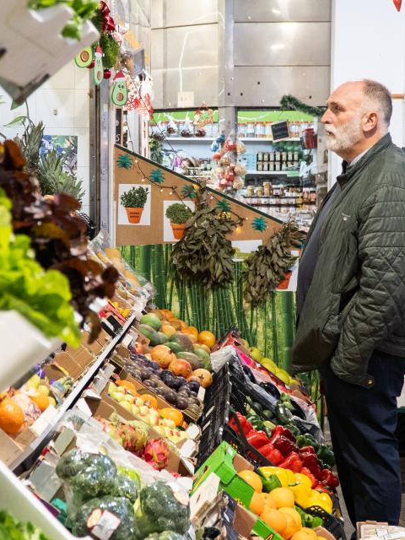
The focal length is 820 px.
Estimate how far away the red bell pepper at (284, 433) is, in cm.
417.4
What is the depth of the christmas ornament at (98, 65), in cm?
503.1
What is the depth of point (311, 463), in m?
3.988
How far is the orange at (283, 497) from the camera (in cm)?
320.3
